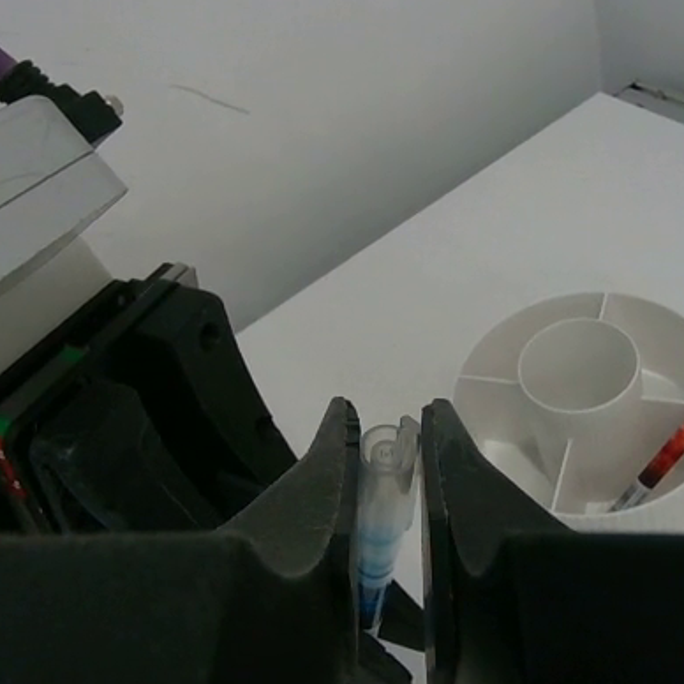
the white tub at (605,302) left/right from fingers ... Right 124 mm.
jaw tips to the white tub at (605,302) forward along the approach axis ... 192 mm.
